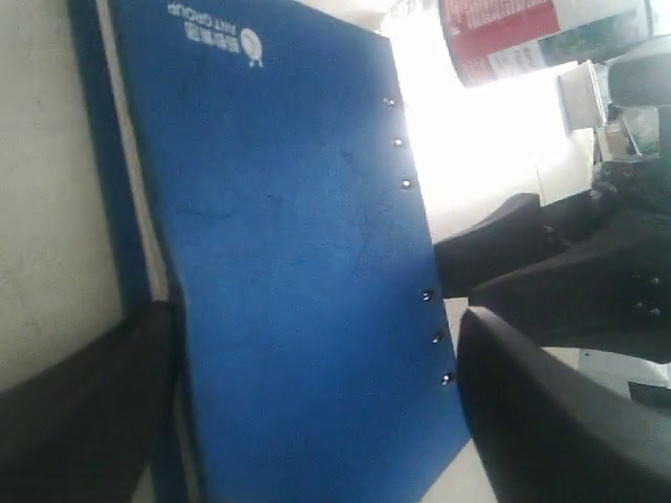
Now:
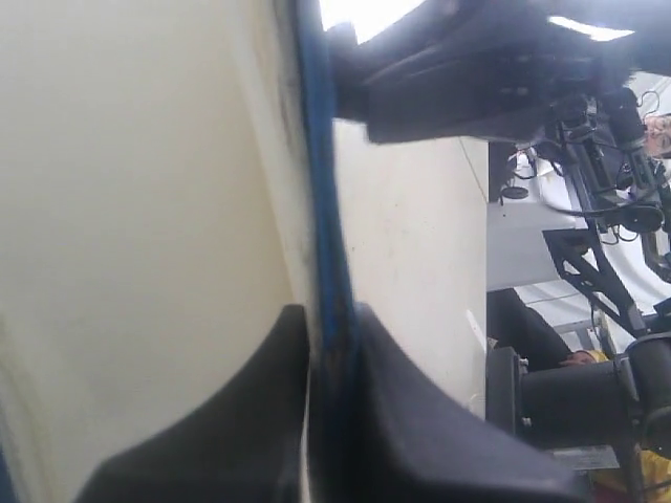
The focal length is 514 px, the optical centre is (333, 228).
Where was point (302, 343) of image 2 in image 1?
on the gripper
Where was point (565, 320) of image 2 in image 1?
hidden
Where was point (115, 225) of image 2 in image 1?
hidden
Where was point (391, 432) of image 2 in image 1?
on the gripper
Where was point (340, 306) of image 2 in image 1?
moved
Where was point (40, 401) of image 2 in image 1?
out of view
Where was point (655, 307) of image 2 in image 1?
out of view
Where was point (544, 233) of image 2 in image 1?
[633, 383]
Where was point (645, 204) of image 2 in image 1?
out of view
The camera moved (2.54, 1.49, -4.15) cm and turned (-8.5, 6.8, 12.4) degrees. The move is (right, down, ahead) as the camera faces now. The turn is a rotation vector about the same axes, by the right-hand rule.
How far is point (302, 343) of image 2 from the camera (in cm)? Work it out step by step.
Match in image 1: it moves with the camera, so can't triangulate
Depth ~ 9.7 cm
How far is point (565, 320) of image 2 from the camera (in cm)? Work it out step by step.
Match in image 1: hidden, so can't triangulate
Depth ~ 203.9 cm
